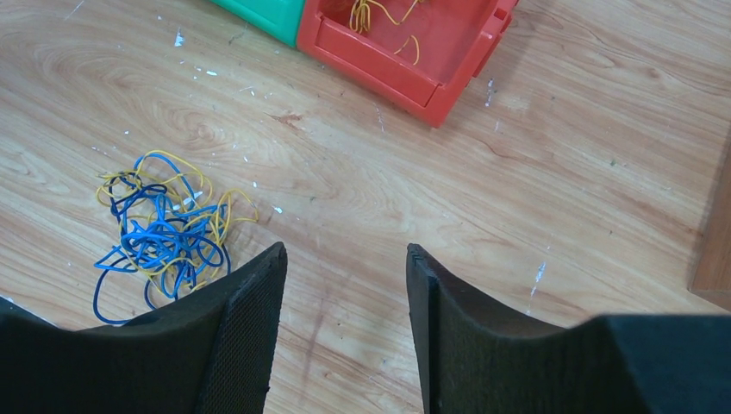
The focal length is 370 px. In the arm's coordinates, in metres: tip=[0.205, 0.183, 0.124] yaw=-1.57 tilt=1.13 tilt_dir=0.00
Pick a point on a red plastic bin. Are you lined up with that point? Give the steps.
Red plastic bin: at (458, 28)
Spot straight below the gripper: (352, 275)
Error right in the image ≈ 0.085 m
Error up in the image ≈ 0.198 m
Image right, in the arm's axes = (cos(yaw), sin(yaw)) = (cos(-1.57), sin(-1.57)) = (0.001, -1.000)
Image up, in the arm's axes = (-sin(yaw), cos(yaw)) = (1.000, 0.001)
Move = error right * image right + error up * image up = 0.085 * (0.001, -1.000) + 0.198 * (1.000, 0.001) = (0.198, -0.085) m
Target = tip + move = (0.205, 0.183) + (0.198, -0.085) = (0.403, 0.098) m
Length of the move = sqrt(0.198^2 + (-0.085)^2) = 0.215 m
Lined up (within 0.02 m)? 0.215 >= 0.02, so no
